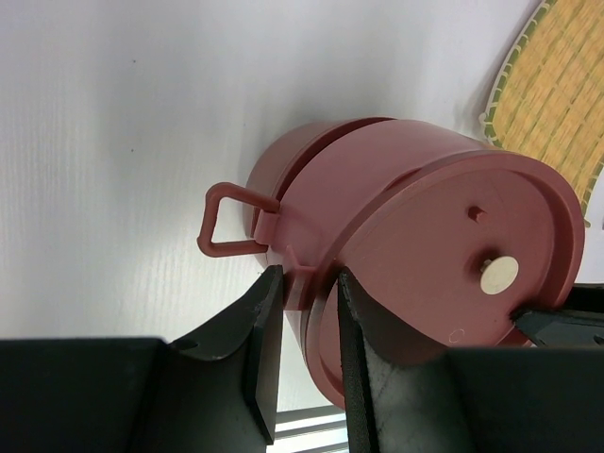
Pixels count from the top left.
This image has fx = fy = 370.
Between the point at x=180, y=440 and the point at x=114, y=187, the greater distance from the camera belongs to the point at x=114, y=187.
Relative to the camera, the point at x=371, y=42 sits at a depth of thirty-one centimetres.
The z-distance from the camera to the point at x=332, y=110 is thirty-two centimetres.
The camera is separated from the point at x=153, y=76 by twenty-six centimetres.
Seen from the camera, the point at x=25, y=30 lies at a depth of twenty-three centimetres.
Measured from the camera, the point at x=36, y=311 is twenty-seven centimetres away.
